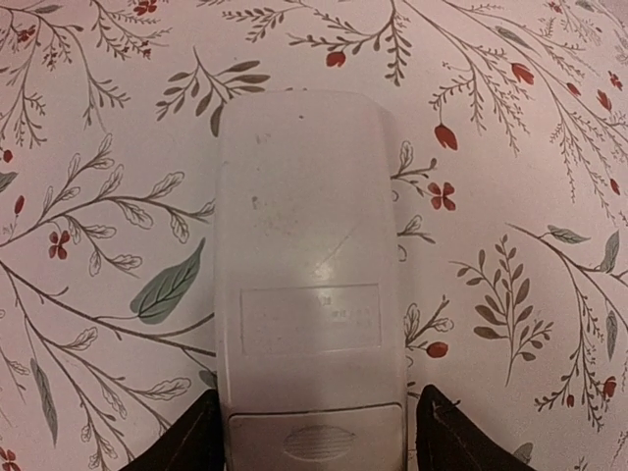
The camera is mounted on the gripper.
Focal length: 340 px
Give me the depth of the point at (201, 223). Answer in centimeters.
approximately 10.9 cm
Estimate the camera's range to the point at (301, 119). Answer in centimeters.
approximately 10.0 cm
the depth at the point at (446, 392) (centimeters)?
approximately 10.2 cm
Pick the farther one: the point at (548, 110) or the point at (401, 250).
the point at (548, 110)
